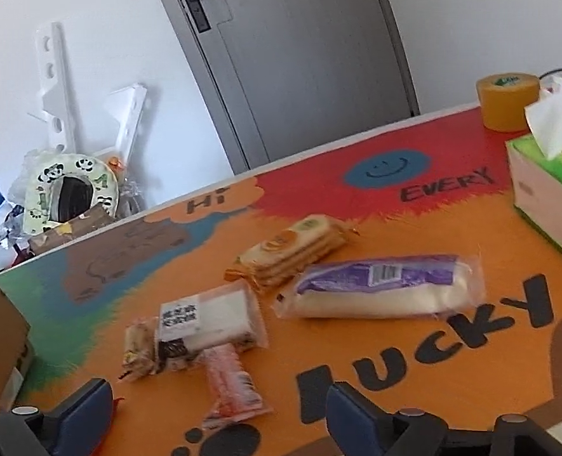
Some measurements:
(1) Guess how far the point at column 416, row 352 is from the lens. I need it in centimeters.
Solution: The camera is 26.3 centimeters from the point at column 416, row 352.
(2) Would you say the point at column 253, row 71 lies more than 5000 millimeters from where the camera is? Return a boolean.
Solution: False
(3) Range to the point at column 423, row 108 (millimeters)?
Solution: 1918 millimeters from the camera.
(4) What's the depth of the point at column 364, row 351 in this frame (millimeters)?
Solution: Depth: 278 millimeters.
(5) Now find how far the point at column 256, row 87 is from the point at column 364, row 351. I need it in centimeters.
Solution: About 176.4 centimeters apart.
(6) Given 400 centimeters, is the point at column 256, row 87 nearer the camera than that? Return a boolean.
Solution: True
